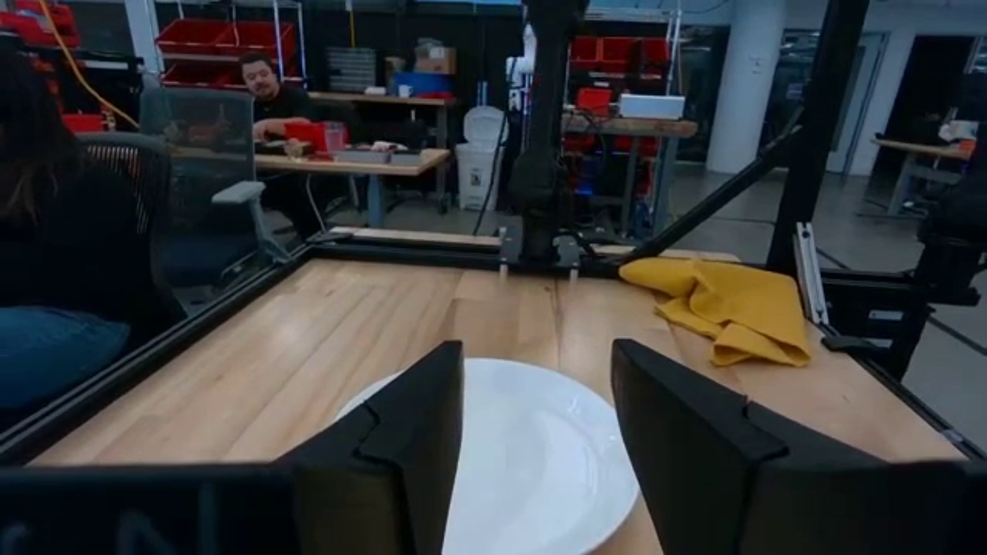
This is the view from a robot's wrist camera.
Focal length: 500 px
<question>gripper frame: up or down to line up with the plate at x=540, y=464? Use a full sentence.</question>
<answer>For pointing at the plate at x=540, y=464, the required vertical shift in the gripper's frame is down.</answer>
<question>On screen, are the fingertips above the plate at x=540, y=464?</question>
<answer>Yes.</answer>
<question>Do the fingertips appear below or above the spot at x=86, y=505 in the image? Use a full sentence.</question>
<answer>The fingertips appear above the spot at x=86, y=505 in the image.</answer>
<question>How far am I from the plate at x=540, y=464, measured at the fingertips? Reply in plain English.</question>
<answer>Straight-line range from the fingertips to the plate at x=540, y=464: 0.297 metres.</answer>
